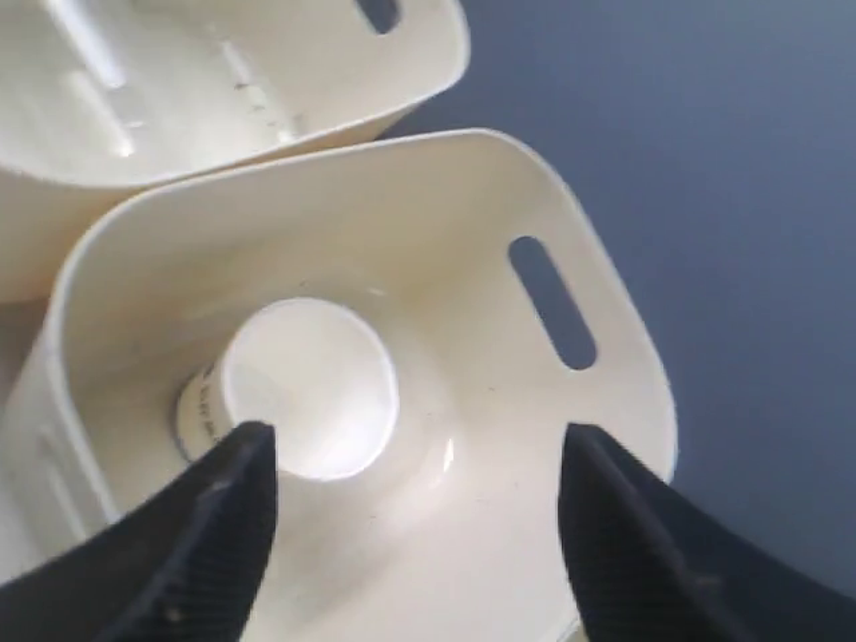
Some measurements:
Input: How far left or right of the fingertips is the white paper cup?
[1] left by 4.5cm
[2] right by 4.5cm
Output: 1
